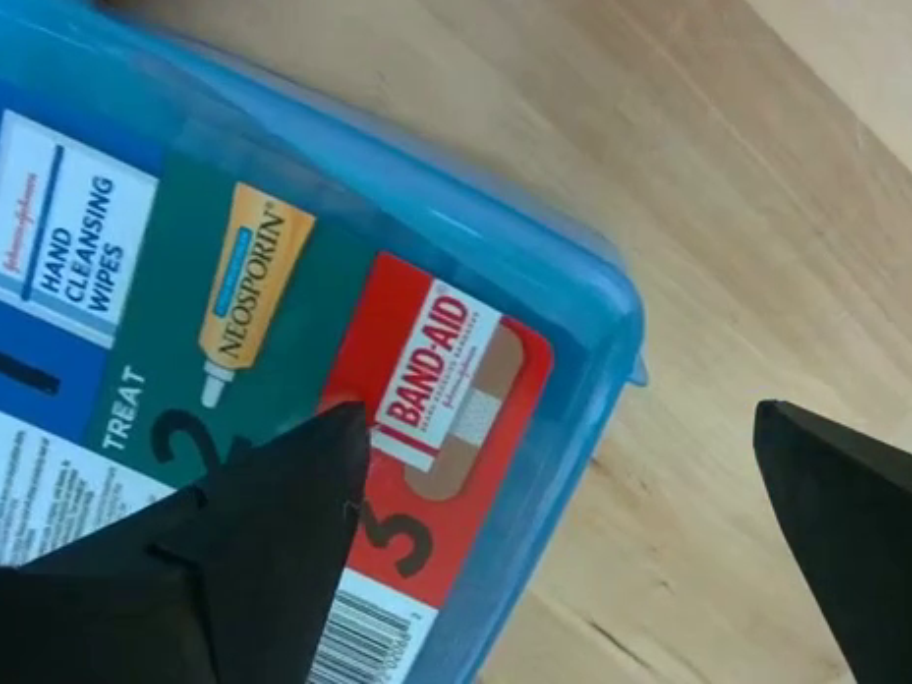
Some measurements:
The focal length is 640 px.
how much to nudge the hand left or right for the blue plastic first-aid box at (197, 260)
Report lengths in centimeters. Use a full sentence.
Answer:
I need to move sideways to line up with the blue plastic first-aid box, and the move is 6.5 centimetres left.
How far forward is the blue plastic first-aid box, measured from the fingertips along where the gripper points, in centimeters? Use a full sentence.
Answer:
In the pointing direction, the distance still to close between the jaws and the blue plastic first-aid box is 0.9 centimetres.
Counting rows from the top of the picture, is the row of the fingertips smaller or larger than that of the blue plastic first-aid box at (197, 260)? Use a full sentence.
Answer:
The row number is larger for the fingertips.
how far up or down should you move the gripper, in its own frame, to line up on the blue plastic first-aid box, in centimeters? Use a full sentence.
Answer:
Seen from the wrist camera, the blue plastic first-aid box sits off the gripper axis vertically, at 2.9 centimetres up.
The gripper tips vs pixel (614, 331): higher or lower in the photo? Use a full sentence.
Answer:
In the photo, the gripper tips appear lower than pixel (614, 331).
